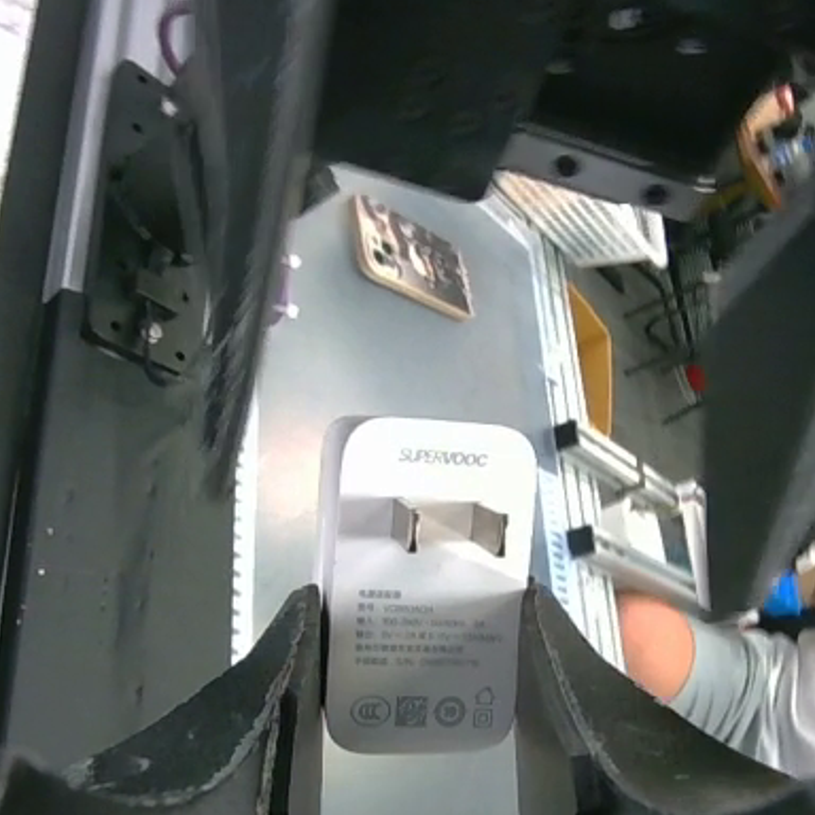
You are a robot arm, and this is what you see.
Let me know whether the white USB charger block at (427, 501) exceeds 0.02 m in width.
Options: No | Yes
Yes
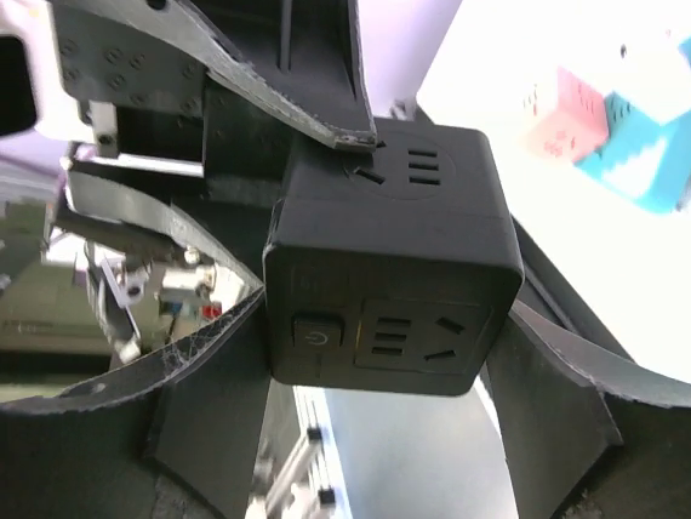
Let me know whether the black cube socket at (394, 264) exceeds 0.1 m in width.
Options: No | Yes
No
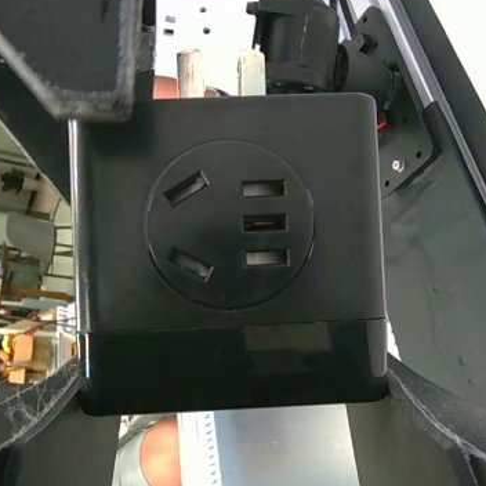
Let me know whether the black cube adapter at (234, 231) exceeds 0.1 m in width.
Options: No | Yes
No
